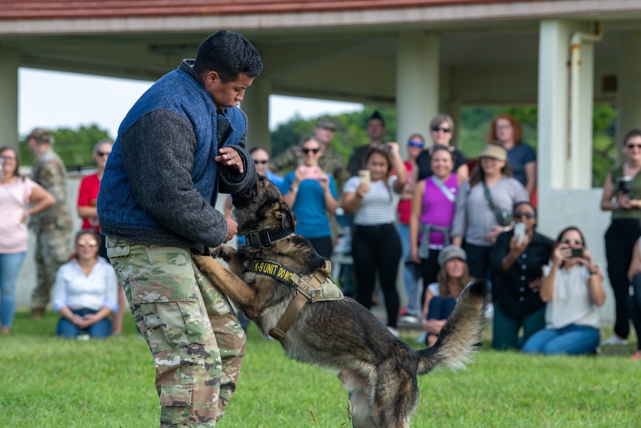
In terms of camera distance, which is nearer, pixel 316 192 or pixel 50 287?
pixel 316 192

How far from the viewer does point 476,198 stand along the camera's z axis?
1747cm

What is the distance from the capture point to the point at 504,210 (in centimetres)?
1727

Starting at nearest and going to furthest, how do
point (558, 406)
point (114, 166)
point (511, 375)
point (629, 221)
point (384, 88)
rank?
1. point (114, 166)
2. point (558, 406)
3. point (511, 375)
4. point (629, 221)
5. point (384, 88)

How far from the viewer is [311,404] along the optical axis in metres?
11.7

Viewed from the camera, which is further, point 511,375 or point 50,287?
point 50,287

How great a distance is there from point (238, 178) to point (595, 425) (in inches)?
148

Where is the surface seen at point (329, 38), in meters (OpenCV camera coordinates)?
(0.15, -2.75, 25.80)

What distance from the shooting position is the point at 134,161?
7.04 m

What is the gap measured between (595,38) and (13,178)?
7706 mm

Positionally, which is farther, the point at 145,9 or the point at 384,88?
the point at 384,88

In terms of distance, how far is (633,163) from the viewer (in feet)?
56.6

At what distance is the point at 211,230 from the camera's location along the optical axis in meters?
7.28

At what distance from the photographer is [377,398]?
8357mm

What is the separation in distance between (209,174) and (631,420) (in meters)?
4.36

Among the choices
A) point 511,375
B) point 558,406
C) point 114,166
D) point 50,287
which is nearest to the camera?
point 114,166

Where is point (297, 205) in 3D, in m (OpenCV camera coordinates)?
(-0.24, -0.09, 17.46)

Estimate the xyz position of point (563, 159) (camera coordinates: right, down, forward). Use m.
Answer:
(3.10, -0.70, 21.06)

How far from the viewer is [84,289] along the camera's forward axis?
60.6 ft

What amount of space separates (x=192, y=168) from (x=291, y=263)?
1570 mm

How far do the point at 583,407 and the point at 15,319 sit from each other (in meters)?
11.5

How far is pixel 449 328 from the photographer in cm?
897

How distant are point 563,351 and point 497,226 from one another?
175 centimetres
